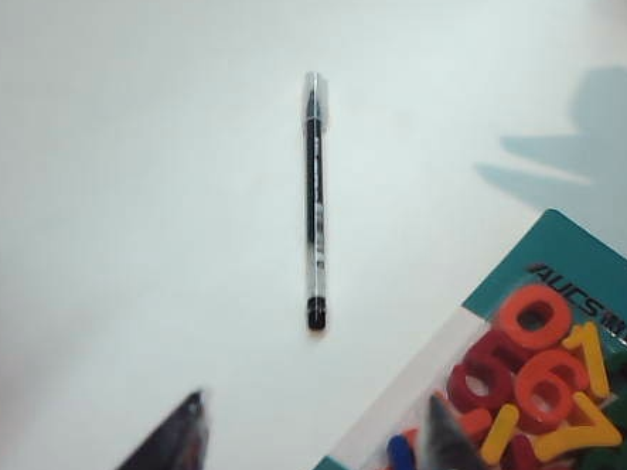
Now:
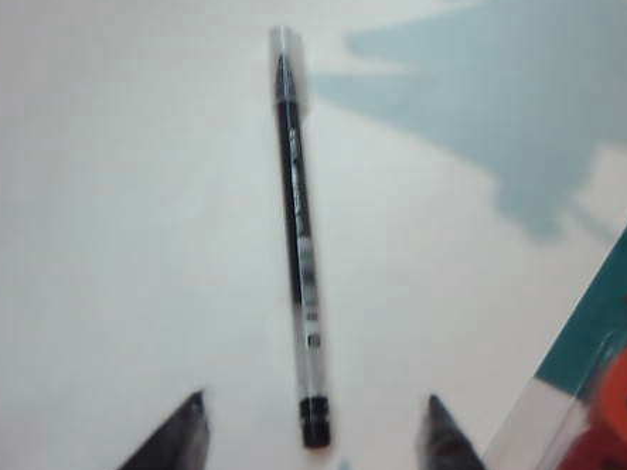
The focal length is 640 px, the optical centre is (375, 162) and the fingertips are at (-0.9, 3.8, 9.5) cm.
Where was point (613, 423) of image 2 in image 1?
[505, 328]
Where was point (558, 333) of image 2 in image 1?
[479, 283]
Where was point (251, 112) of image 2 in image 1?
[283, 125]
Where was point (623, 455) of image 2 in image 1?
[509, 345]
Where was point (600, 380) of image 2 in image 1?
[501, 305]
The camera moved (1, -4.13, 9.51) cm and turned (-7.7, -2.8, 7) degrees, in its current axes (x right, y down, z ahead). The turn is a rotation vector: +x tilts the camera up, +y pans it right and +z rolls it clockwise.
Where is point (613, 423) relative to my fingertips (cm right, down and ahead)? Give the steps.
Same point in image 1: (505, 328)
Lens distortion: small
Corrected for the turn = (505, 328) rotated by (7.7, 2.8, -7) degrees = (548, 222)
Shift in y = 222 - 423 = -201 px
Pixels from centre = 222 - 162 = 60 px
Depth = (focal length × move down - pixels from centre × move ahead) / shift = (640 × (-4.13) - 60 × 9.51) / (-201) = (-2643.2 - 570.6) / (-201) = -3213.8 / (-201) = 16.0 cm
Right of the camera = (x - centre x) × depth / focal length = (613 - 375) × 16.0 / 640 = 6.0 cm
Down from the camera = (y - centre y) × depth / focal length = (423 - 162) × 16.0 / 640 = 6.5 cm
From the fingertips = (right, down, depth) - fingertips = (6.0, 6.5, 16.0) - (-0.9, 3.8, 9.5) = (6.9, 2.7, 6.5) cm
If I closed now, would that point be between the fingertips? no
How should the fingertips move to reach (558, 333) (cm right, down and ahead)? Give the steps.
Same point in image 1: (479, 283)
Lens distortion: small
Corrected for the turn = (479, 283) rotated by (7.7, 2.8, -7) degrees = (518, 181)
Shift in y = 181 - 333 = -152 px
Pixels from centre = 181 - 162 = 19 px
Depth = (focal length × move down - pixels from centre × move ahead) / shift = (640 × (-4.13) - 19 × 9.51) / (-152) = (-2643.2 - 180.69) / (-152) = -2823.89 / (-152) = 18.6 cm
Right of the camera = (x - centre x) × depth / focal length = (558 - 375) × 18.6 / 640 = 5.3 cm
Down from the camera = (y - centre y) × depth / focal length = (333 - 162) × 18.6 / 640 = 5.0 cm
From the fingertips = (right, down, depth) - fingertips = (5.3, 5.0, 18.6) - (-0.9, 3.8, 9.5) = (6.2, 1.2, 9.1) cm
If I closed now, would that point be between the fingertips? no
